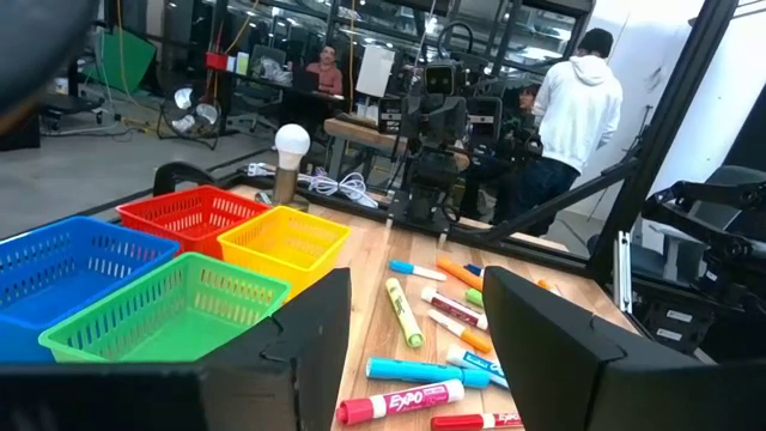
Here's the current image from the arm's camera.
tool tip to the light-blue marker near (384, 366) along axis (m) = 0.193
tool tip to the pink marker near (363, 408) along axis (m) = 0.140
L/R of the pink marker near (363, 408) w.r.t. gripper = left
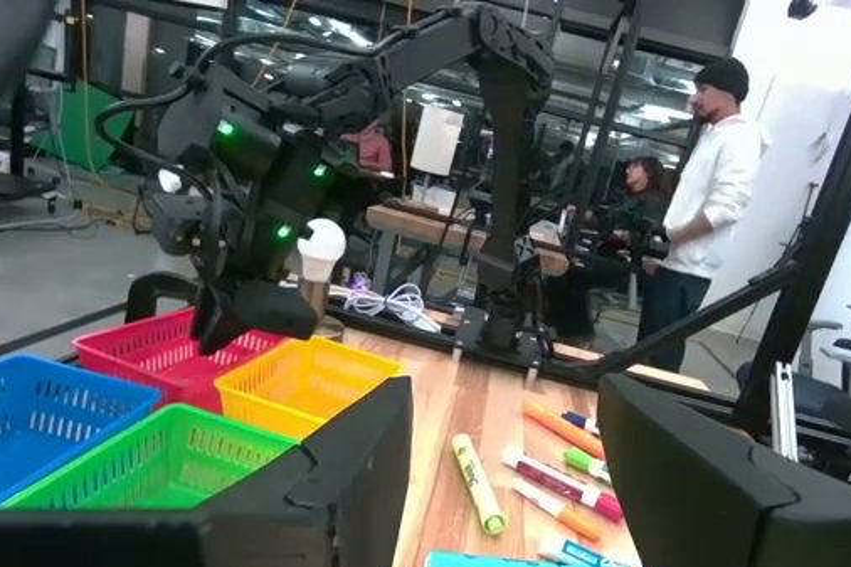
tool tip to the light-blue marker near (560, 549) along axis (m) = 0.216
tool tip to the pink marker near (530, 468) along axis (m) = 0.327
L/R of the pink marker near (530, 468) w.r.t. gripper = right
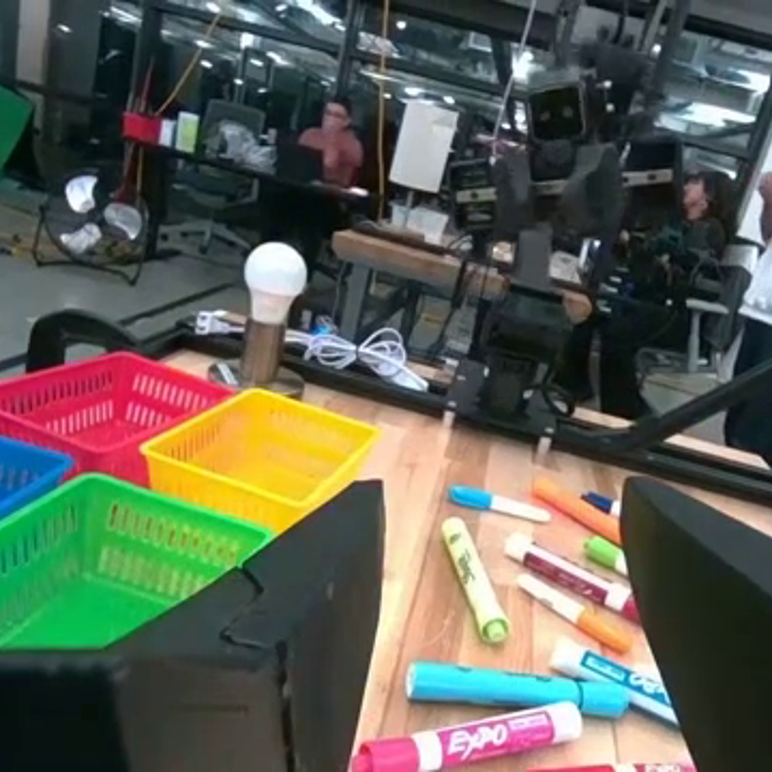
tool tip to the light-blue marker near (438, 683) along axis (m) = 0.187
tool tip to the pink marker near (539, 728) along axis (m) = 0.168
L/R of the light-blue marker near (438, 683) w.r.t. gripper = left
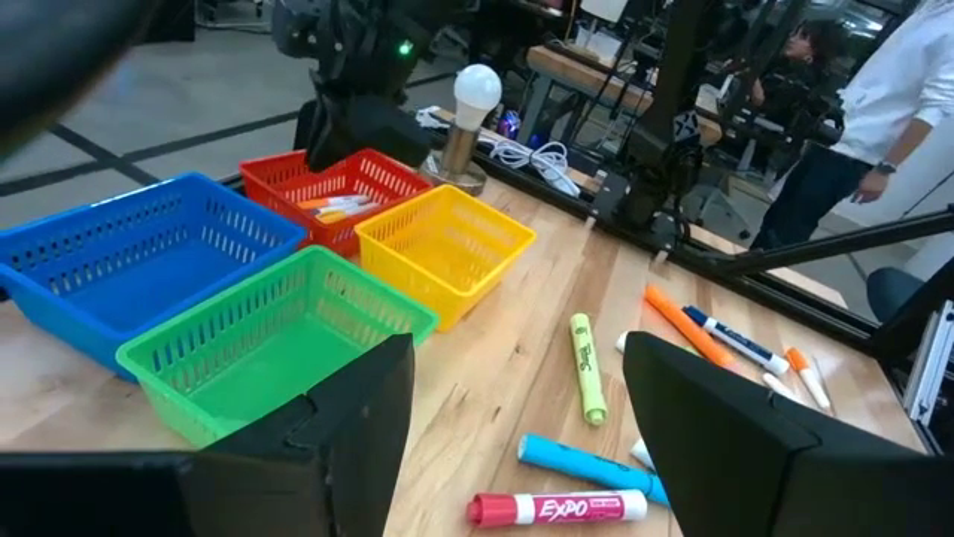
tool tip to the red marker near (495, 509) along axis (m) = 0.120
